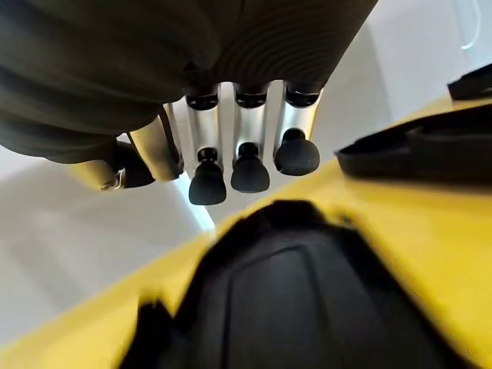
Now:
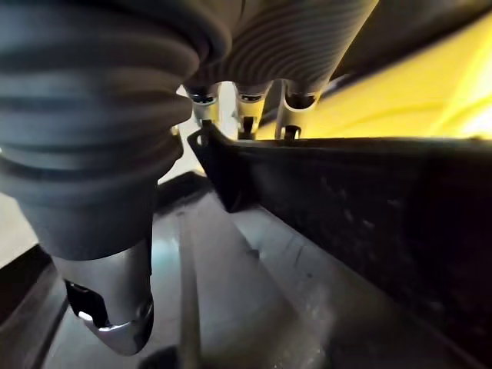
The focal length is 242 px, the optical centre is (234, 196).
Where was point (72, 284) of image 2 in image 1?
on the gripper
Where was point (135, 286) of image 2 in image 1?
on the gripper
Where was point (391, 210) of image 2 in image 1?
on the gripper
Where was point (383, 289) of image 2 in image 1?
on the gripper
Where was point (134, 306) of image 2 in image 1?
on the gripper
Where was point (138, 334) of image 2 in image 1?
on the gripper
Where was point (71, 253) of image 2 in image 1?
on the gripper
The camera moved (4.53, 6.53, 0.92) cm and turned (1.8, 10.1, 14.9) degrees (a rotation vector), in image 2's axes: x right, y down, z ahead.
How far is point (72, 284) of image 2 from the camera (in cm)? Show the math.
In image 1: it moves with the camera, so can't triangulate
Estimated depth ≈ 7.2 cm
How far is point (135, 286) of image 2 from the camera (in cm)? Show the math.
In image 1: it moves with the camera, so can't triangulate
Estimated depth ≈ 7.9 cm
